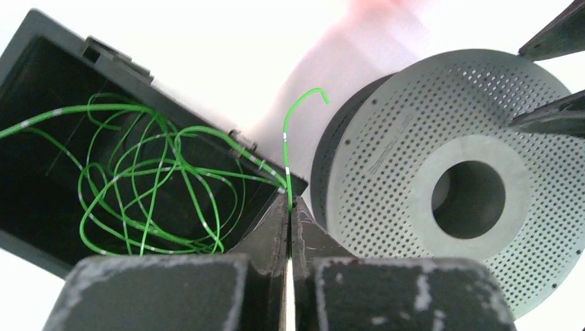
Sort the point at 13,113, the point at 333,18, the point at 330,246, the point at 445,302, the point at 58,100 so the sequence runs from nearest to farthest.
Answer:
the point at 445,302 < the point at 330,246 < the point at 13,113 < the point at 58,100 < the point at 333,18

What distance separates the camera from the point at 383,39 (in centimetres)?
24.7

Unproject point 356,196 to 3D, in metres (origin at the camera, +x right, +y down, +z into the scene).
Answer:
(0.041, 0.019, 0.190)

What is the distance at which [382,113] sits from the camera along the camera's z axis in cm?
18.6

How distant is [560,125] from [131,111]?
27.8cm

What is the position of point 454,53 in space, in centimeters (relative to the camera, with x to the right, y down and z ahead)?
(10.3, -7.1, 18.8)

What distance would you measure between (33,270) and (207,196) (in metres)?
0.151

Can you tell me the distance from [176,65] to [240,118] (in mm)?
64

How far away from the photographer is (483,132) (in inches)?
7.72

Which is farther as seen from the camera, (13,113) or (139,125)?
(139,125)

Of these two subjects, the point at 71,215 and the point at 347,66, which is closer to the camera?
the point at 71,215

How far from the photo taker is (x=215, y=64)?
23.5 centimetres

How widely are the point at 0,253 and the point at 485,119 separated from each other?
37.3 centimetres

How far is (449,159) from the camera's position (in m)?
0.196

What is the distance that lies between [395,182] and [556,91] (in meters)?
0.127

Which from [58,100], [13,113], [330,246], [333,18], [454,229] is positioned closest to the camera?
[330,246]

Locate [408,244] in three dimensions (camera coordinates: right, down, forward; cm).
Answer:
(7.8, 5.3, 19.9)

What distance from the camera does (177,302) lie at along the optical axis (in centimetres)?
3.1

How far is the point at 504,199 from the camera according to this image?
0.670 ft

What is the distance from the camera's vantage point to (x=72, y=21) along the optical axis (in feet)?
0.724

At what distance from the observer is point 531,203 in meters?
0.205

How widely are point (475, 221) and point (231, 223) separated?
188 millimetres

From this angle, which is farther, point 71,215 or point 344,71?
point 344,71
